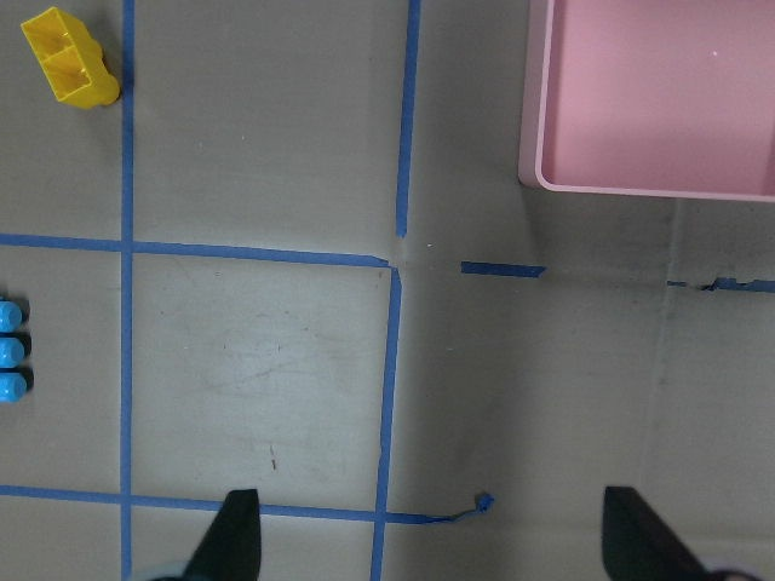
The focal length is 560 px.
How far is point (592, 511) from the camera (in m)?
0.523
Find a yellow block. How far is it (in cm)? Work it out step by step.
Location: (65, 49)
Edges: (45, 73), (99, 46)
Size in pixels = √((99 - 45)² + (73 - 46)²) = 60 px
Physical size ≈ 5.0 cm
Depth = focal length · physical size / size in pixels = 560 · 5.0 / 60 = 46.7 cm
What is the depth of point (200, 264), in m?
0.498
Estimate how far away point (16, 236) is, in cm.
49.8
